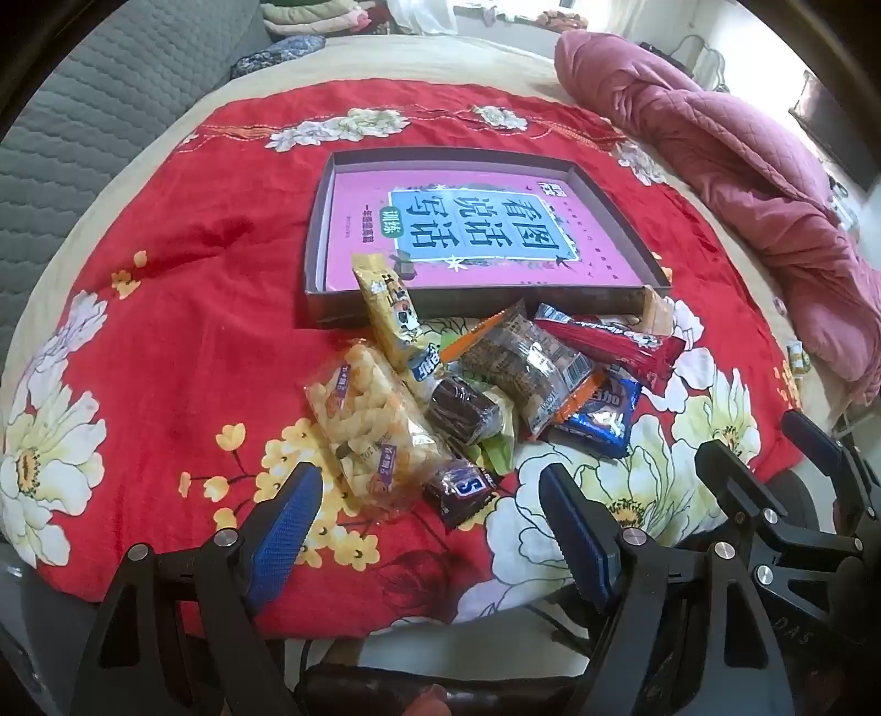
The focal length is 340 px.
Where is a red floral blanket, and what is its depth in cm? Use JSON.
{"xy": [160, 413], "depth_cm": 17.4}
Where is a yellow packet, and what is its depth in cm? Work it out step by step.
Location: (390, 307)
Edges: (366, 253), (409, 357)
Size in pixels = √((409 - 366)² + (357 - 253)²) = 113 px
Real size ≈ 6.4 cm
Distance = focal length · real size / size in pixels = 340 · 6.4 / 113 = 19.3 cm
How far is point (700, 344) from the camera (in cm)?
25.1
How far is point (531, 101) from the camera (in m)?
0.47
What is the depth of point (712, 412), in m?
0.21
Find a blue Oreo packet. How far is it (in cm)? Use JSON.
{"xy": [604, 421], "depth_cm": 19.2}
